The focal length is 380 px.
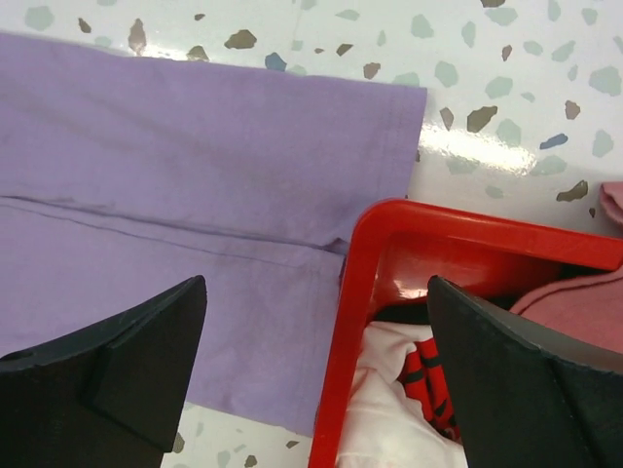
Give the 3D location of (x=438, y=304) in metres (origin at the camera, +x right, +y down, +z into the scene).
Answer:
(0.043, 0.023, 0.136)

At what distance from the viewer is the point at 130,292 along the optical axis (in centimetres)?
27.0

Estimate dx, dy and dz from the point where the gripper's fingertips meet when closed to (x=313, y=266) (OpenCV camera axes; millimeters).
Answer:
(-2, 0, 104)

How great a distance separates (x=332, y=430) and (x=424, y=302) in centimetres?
10.1

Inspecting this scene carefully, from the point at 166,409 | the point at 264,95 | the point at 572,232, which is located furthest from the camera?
the point at 264,95

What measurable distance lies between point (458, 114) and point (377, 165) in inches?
2.22

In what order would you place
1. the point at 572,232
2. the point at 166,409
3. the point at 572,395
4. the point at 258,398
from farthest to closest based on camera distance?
the point at 258,398
the point at 572,232
the point at 166,409
the point at 572,395

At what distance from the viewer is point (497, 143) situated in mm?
231

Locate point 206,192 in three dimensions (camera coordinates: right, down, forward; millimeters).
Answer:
(-74, -31, 252)

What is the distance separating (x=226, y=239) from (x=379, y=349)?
4.80 inches

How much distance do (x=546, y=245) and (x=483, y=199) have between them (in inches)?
3.15

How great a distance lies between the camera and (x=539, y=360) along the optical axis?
7.4cm

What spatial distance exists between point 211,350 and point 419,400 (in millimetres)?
145

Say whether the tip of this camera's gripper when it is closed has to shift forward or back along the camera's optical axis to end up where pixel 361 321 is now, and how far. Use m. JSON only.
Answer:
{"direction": "forward", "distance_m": 0.028}

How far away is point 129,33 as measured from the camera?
237 mm

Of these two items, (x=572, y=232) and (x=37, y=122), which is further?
(x=37, y=122)

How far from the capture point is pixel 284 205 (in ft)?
0.815

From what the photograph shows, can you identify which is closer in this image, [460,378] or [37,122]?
[460,378]

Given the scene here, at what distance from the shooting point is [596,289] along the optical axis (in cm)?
17.6

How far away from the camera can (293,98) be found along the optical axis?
0.774 ft

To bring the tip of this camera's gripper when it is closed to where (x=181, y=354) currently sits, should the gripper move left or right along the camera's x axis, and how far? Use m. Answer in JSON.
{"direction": "left", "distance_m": 0.043}

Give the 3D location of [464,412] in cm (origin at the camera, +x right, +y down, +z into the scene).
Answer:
(4.3, 5.1, 11.2)

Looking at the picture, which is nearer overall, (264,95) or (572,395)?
(572,395)

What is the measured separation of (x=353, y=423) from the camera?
0.208 metres

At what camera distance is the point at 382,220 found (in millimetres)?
167

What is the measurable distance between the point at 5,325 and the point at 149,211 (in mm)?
151

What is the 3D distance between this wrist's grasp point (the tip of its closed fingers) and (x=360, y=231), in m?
0.035
